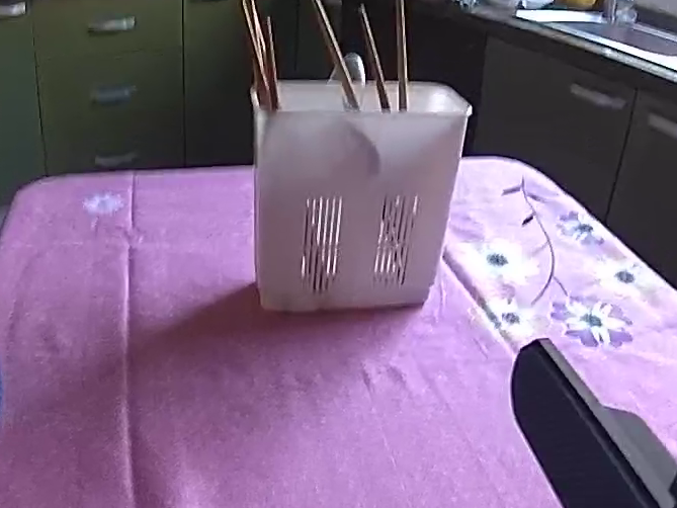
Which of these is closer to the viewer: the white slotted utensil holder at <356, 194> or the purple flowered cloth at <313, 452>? purple flowered cloth
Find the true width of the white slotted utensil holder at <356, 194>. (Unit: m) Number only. 0.138
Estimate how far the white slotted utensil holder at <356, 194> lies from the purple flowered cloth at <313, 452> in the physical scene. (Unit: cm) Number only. 17.2
